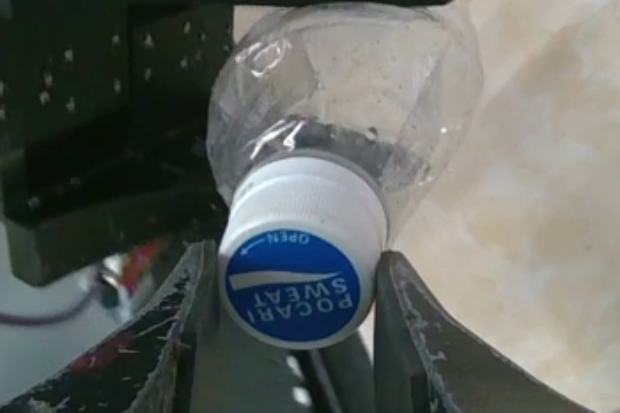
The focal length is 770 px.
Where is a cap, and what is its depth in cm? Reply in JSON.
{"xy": [307, 224], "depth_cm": 13.0}
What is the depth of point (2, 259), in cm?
71.4
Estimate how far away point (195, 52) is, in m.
0.246
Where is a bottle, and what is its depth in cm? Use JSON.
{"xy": [349, 84], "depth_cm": 17.8}
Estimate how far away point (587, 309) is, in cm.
27.3
